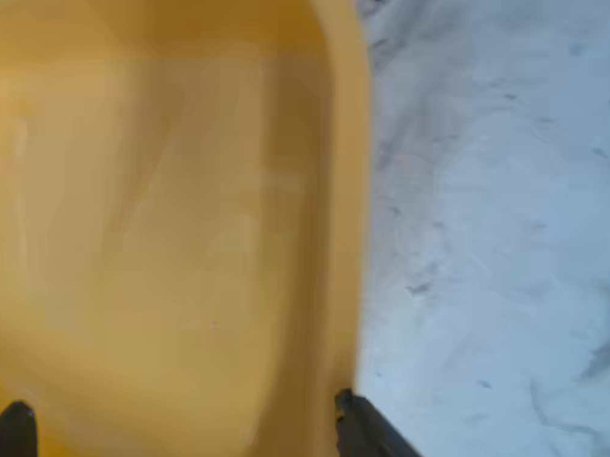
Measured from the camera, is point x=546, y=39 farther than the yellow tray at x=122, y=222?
no

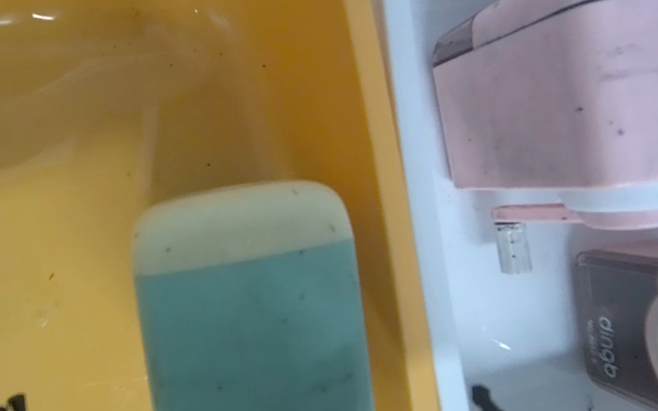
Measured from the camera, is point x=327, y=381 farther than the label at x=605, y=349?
no

